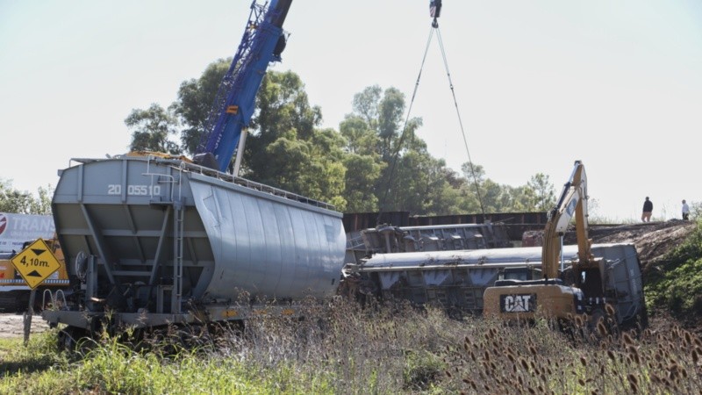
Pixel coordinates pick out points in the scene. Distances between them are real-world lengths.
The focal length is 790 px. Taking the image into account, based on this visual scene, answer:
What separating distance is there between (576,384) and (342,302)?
6.34m

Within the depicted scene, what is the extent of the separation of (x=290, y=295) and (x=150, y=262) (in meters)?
3.46

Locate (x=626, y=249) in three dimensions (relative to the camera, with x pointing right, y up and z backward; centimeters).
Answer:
(713, -135, -2050)

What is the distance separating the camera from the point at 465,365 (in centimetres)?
820

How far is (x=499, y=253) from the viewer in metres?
21.4

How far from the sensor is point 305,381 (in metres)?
9.25

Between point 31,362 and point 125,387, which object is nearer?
point 125,387

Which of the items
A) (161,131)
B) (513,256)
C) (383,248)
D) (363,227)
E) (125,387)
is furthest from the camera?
(161,131)

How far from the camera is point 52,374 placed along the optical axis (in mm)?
10648

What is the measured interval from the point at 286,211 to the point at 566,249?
8280 millimetres

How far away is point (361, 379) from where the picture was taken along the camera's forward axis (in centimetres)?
901

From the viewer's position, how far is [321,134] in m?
44.9

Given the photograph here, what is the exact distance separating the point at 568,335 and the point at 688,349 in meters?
7.32

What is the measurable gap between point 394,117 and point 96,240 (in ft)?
199

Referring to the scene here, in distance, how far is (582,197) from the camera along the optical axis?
18062mm

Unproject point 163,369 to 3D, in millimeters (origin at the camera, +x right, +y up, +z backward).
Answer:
(-2253, -2063, -9508)

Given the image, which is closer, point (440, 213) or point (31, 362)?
point (31, 362)

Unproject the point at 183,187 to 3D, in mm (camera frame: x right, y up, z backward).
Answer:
(-2862, 173, -13531)

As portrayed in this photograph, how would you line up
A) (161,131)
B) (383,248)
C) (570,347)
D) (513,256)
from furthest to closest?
(161,131) → (383,248) → (513,256) → (570,347)

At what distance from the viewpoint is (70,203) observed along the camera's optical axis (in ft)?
46.2

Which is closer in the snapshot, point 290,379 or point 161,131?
point 290,379

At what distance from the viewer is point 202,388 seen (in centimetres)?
857

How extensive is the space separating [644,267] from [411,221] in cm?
968
